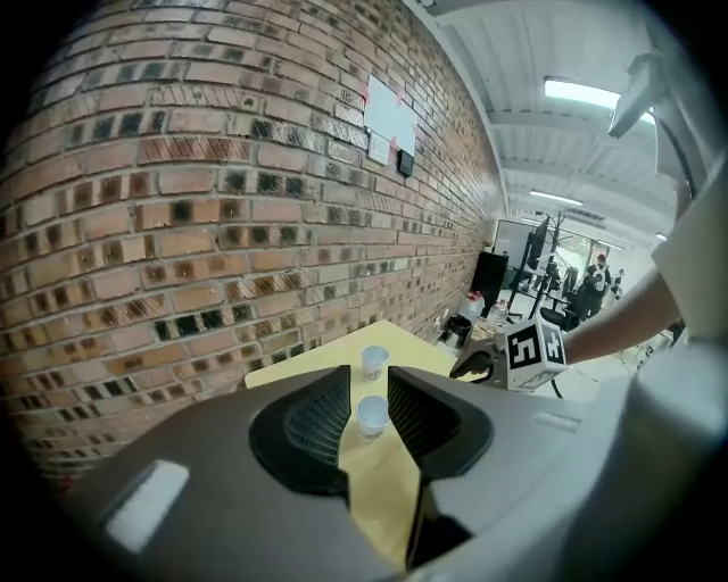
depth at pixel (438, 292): 131 centimeters
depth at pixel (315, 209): 42 centimeters
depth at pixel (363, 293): 66 centimeters
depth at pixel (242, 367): 39 centimeters
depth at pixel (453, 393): 6 centimeters
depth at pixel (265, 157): 29 centimeters
